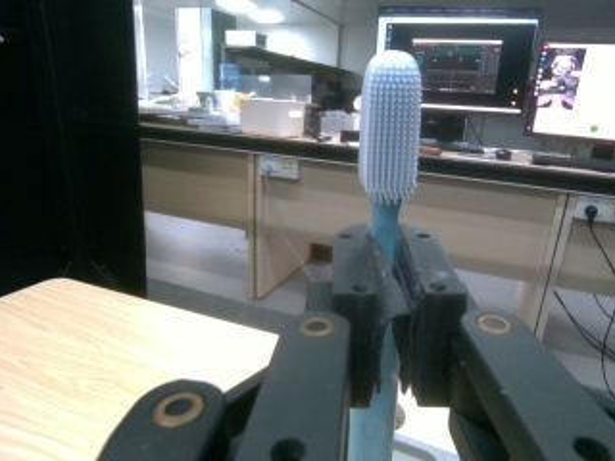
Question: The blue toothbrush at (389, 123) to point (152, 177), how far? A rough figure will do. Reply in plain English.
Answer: About 7 feet apart.

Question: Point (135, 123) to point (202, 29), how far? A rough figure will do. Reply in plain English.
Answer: About 13 feet apart.

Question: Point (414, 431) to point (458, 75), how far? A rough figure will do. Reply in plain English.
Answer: About 5 feet apart.

